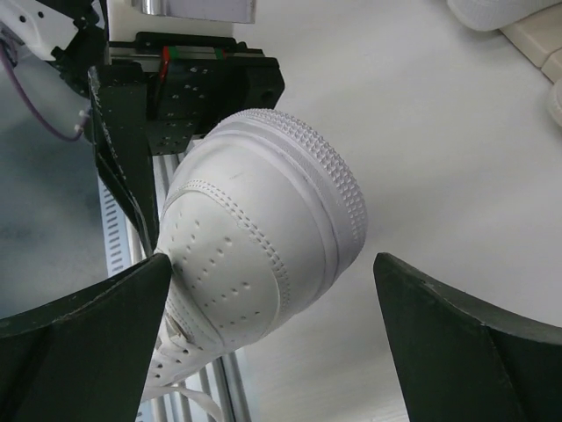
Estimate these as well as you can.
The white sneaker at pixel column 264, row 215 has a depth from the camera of 113 millimetres.
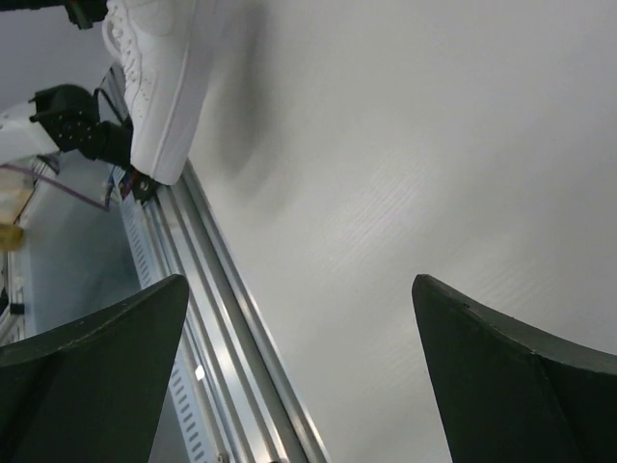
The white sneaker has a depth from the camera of 357 millimetres.
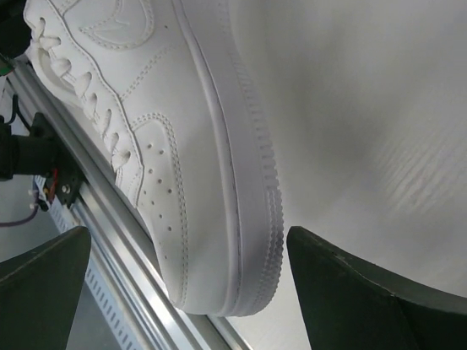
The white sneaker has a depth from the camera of 142 millimetres.
